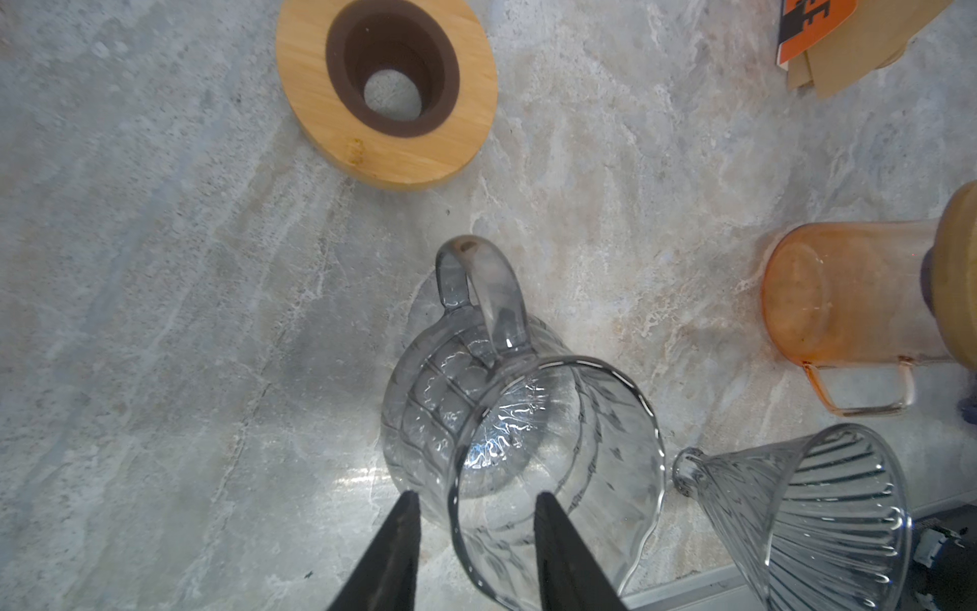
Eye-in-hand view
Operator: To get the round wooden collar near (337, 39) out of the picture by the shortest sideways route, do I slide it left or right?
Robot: left
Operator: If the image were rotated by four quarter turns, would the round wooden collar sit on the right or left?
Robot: left
